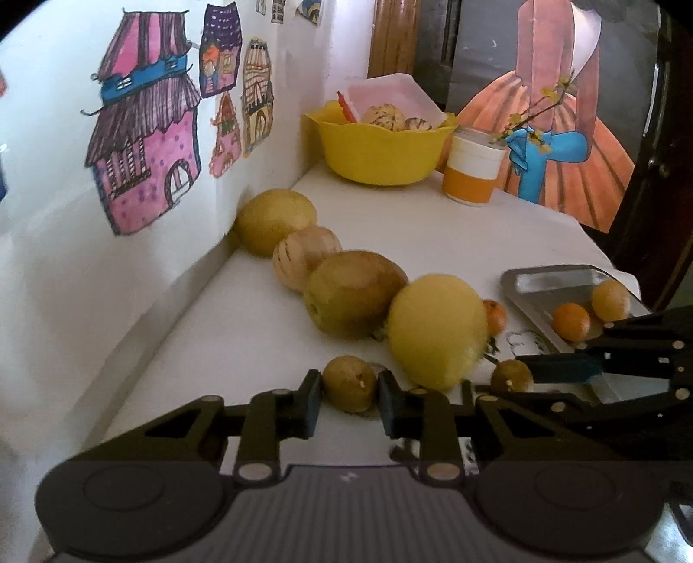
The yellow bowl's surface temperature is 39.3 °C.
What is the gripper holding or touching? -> The gripper at the bottom has a small round brownish item between its fingertips.
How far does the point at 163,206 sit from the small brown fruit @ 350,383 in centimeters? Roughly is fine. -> About 13 centimetres.
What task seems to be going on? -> A robot seems to be picking up small round items from a white table, perhaps to sort or move them.
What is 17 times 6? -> 102
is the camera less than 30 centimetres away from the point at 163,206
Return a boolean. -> True
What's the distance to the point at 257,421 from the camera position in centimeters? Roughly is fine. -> About 8 centimetres.
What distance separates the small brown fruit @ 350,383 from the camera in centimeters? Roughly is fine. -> About 14 centimetres.
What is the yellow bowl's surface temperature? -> 39.3 °C
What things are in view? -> Several round fruit-like items, a yellow bowl, a white and orange cup, a metal tray, drawings of buildings on the wall, and black robot grippers.
